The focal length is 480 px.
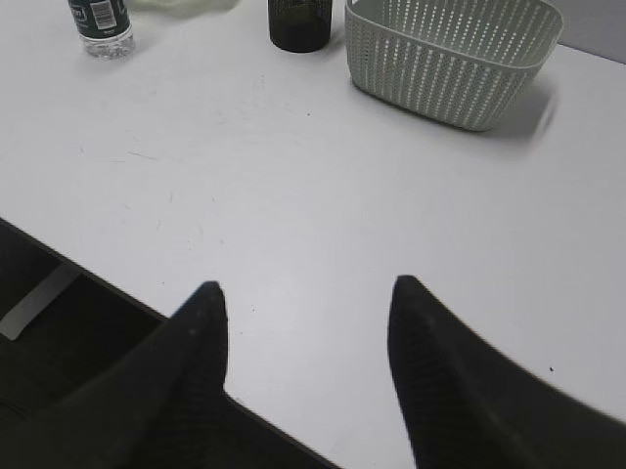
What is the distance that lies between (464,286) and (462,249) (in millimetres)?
36

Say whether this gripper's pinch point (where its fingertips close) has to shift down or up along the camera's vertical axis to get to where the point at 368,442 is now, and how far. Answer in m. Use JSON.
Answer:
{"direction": "down", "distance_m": 0.119}

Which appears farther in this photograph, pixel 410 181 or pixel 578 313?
pixel 410 181

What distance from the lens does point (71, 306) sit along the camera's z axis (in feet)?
3.72

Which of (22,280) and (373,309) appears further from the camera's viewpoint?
(22,280)

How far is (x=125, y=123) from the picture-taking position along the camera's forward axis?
0.49m

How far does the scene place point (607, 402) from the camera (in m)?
0.33

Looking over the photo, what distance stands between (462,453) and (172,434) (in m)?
0.04

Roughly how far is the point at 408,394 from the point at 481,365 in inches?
1.19

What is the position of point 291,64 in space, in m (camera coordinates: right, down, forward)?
(-0.027, -0.178, 0.565)

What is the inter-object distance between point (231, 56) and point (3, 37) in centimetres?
27.7

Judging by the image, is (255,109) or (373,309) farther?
(255,109)

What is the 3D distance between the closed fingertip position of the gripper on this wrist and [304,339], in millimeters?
239

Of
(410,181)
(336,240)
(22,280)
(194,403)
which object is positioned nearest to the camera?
(194,403)

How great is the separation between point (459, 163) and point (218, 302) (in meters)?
0.40

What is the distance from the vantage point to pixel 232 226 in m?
0.41

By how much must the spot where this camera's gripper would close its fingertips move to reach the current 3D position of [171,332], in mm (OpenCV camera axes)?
(-26, -3, -30)

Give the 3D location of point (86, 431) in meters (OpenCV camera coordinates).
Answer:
(-0.030, 0.028, 0.063)

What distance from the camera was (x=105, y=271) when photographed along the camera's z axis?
0.39 metres

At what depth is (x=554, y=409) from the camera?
6.7cm

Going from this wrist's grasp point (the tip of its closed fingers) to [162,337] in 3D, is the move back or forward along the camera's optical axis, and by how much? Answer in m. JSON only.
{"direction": "back", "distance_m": 0.031}

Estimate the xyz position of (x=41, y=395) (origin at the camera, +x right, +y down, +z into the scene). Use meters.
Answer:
(-0.570, 0.373, 1.008)

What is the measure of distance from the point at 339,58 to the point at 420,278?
0.31m

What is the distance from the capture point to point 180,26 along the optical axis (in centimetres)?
60.9

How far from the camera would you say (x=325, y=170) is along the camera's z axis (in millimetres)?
459

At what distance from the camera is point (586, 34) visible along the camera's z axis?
0.58 metres

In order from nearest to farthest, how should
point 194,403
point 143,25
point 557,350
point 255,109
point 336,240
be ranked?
1. point 194,403
2. point 557,350
3. point 336,240
4. point 255,109
5. point 143,25
